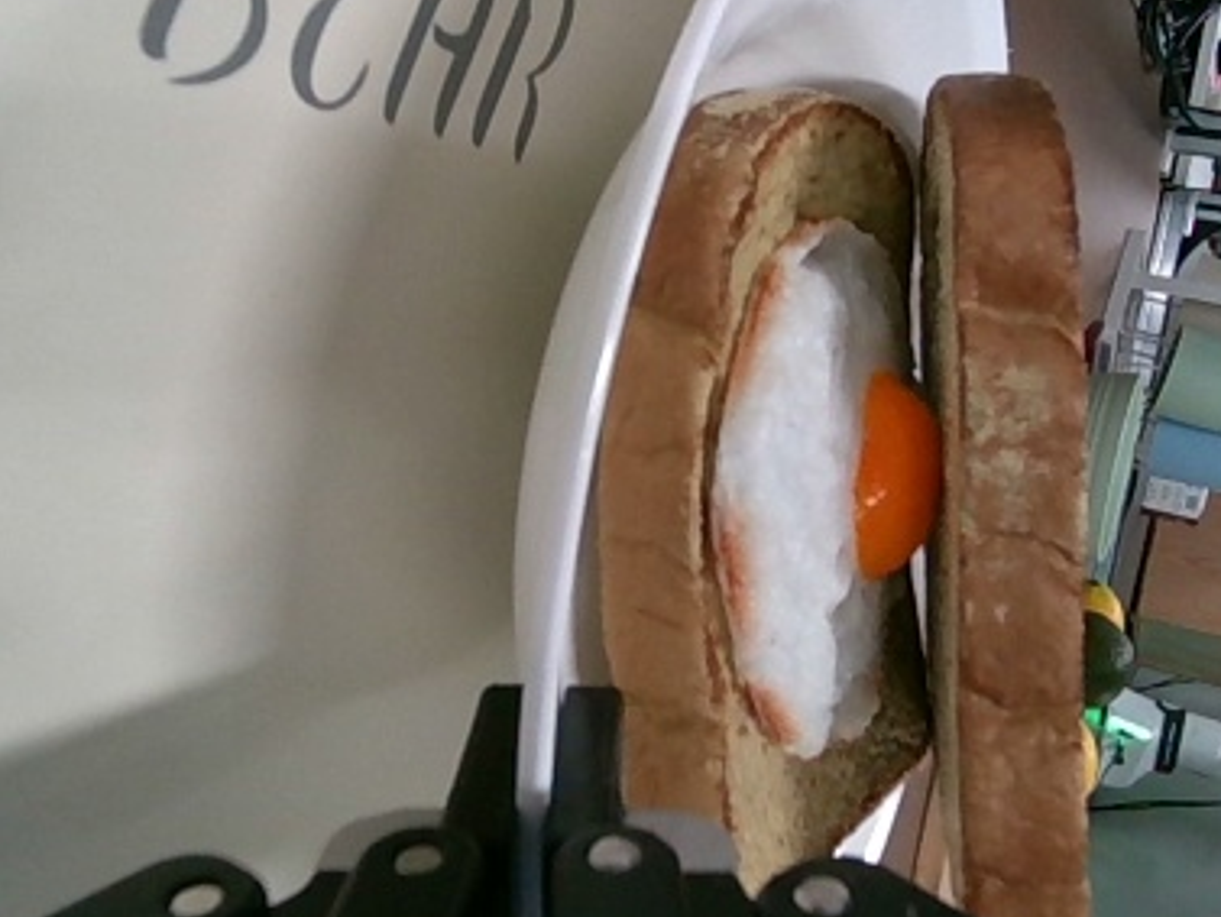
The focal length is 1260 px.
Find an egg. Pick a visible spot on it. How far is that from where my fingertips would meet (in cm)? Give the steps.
Where the fingertips would meet: pixel (547, 760), depth: about 16.4 cm
Egg: pixel (895, 468), depth: about 21.0 cm
Forward = object depth - fingertip depth = 21.0 - 16.4 = 4.6 cm
Right of the fingertips: about 5.5 cm
Down from the fingertips: about -3.2 cm
Distance = sqrt(forward^2 + right^2 + down^2) = sqrt(4.6^2 + 5.5^2 + (-3.2)^2) = 7.9 cm
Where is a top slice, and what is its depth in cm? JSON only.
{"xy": [1002, 468], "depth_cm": 18.5}
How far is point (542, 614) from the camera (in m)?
0.141
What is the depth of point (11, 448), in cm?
12.1
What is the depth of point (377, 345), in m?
0.170
